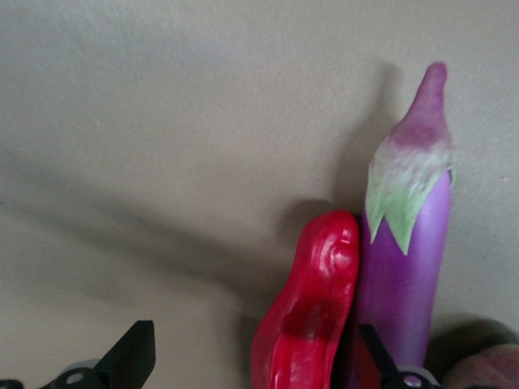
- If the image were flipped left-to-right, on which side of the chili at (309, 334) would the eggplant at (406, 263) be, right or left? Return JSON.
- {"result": "left"}
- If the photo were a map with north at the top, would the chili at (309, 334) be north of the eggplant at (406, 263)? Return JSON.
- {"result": "no"}
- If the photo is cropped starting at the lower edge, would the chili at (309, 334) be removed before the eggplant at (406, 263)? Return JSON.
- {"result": "yes"}
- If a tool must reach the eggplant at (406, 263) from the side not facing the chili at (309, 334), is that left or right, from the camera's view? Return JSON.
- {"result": "right"}
